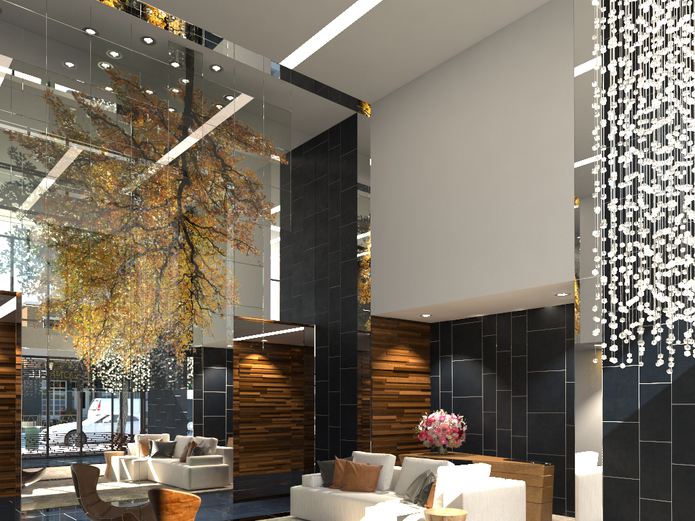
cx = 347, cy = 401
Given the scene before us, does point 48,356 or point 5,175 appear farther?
point 48,356

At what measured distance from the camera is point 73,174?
643 centimetres

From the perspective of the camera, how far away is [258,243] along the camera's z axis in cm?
795

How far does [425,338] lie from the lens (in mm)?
9410

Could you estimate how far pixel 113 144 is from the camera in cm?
670

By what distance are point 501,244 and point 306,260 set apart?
3.68 m

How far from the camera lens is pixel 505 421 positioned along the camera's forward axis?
840cm

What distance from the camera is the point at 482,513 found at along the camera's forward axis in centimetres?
558

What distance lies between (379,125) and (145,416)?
5337 millimetres

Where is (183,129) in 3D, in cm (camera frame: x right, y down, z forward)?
(-203, -337, 725)

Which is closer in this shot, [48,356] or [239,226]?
[48,356]

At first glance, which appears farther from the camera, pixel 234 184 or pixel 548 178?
pixel 234 184

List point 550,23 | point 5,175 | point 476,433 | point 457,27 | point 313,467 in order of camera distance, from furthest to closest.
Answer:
1. point 313,467
2. point 476,433
3. point 457,27
4. point 550,23
5. point 5,175

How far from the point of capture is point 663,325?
554cm

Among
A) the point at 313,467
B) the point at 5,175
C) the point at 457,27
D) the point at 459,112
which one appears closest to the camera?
the point at 5,175

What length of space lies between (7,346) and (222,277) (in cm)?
428

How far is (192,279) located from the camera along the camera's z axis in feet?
24.0

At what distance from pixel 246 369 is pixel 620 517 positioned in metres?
8.21

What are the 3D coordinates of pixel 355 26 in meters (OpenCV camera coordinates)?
(0.10, -4.42, 6.89)

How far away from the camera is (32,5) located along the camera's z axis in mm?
6535

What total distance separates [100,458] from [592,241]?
250 inches

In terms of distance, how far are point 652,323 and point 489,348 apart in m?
3.10

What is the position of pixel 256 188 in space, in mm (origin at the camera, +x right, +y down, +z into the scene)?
(-1228, -2875, 7929)
